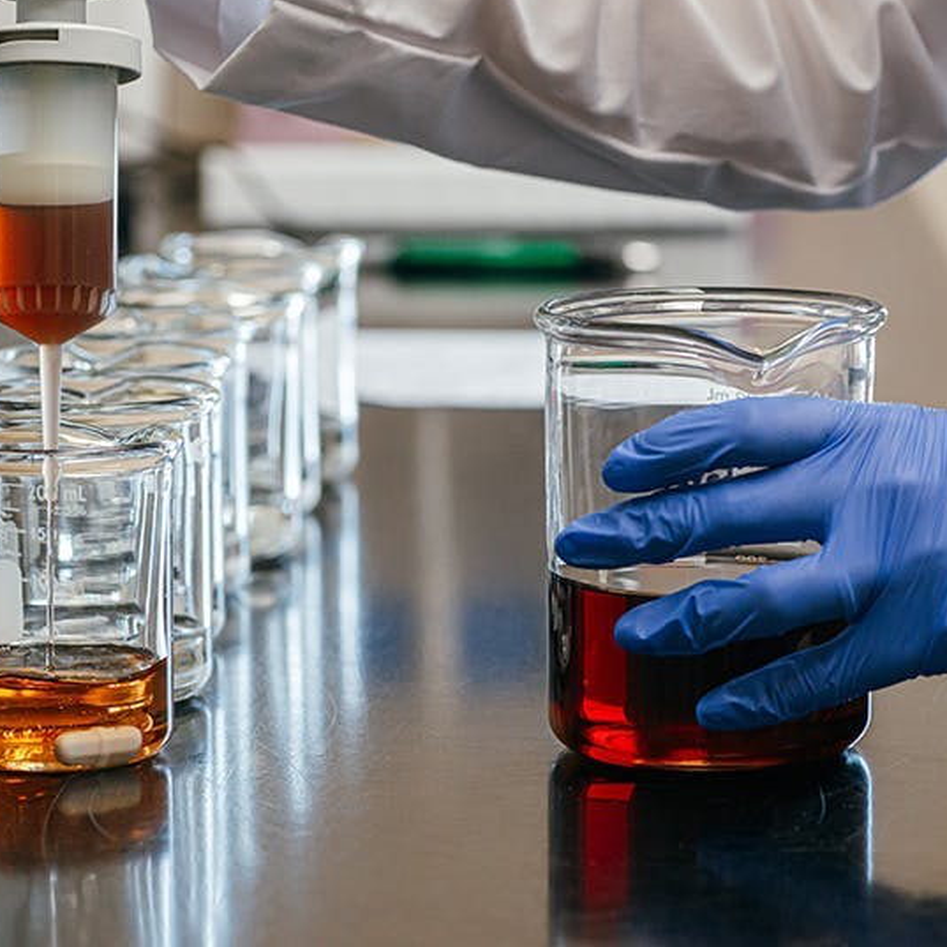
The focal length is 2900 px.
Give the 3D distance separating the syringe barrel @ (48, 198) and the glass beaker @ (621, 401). approx 169mm
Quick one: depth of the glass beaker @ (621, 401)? That's 815mm.
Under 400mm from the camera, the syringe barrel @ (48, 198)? no
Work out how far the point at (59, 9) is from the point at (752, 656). About 258mm, straight-line.
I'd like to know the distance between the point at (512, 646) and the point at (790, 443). Roughly 183mm in a straight line.
